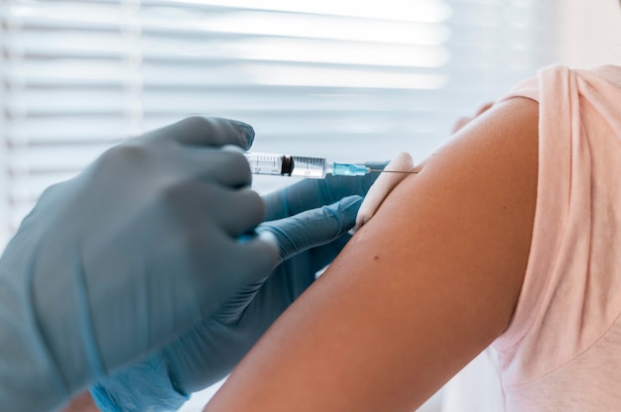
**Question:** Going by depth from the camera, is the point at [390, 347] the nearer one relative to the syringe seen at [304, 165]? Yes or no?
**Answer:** Yes

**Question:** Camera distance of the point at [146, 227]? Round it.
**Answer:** Approx. 33 centimeters

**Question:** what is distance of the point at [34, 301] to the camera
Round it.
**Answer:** Approx. 33 centimeters

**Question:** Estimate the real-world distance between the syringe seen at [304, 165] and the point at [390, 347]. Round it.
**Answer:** Approx. 11 centimeters

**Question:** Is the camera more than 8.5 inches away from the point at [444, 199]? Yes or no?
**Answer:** Yes

